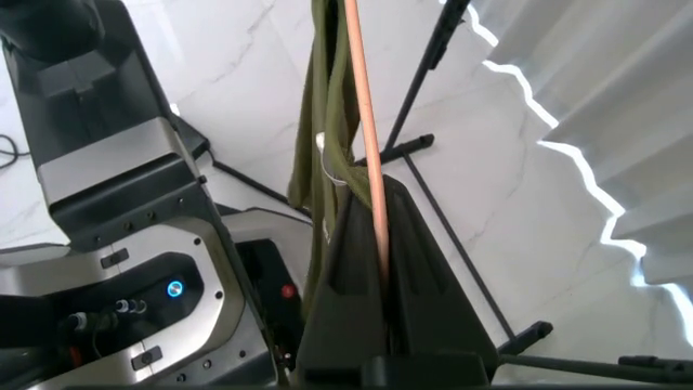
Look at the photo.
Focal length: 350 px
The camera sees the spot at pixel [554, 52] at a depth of one hundred twenty-five centimetres.
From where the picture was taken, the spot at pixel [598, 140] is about one hundred twenty-three centimetres away.
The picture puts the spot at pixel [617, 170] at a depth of one hundred nineteen centimetres.
